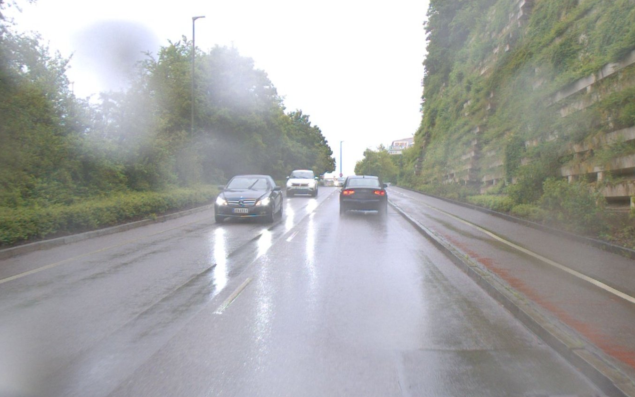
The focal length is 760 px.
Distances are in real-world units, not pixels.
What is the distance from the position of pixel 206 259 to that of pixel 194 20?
24423 millimetres

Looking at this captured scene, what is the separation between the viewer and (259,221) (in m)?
23.4

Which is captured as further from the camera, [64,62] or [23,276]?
[64,62]

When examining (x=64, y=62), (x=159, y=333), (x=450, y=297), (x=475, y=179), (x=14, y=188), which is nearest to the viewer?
(x=159, y=333)

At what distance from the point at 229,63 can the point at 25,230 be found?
3021 cm

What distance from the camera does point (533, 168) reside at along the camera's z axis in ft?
73.4

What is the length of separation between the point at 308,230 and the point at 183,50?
114 ft

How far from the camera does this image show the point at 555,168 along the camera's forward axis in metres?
21.2

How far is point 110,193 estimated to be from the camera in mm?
22538

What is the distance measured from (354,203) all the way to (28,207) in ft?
43.4

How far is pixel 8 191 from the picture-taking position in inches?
657

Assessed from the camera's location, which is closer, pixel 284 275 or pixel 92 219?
pixel 284 275

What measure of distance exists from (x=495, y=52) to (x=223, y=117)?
620 inches

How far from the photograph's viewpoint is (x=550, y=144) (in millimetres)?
21440

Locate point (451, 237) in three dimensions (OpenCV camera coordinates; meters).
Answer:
(2.88, 0.81, 16.27)

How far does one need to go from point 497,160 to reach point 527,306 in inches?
1067

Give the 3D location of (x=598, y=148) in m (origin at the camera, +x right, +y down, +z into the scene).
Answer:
(6.95, -1.18, 18.38)

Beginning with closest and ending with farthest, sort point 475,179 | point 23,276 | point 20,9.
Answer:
point 23,276
point 20,9
point 475,179

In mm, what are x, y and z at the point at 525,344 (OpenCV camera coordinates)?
(1878, 1256, 6835)

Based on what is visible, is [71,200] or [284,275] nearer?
[284,275]

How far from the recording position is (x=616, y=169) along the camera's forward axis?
17250mm

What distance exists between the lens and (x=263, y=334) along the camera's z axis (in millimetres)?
7241

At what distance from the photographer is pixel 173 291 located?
9835 millimetres
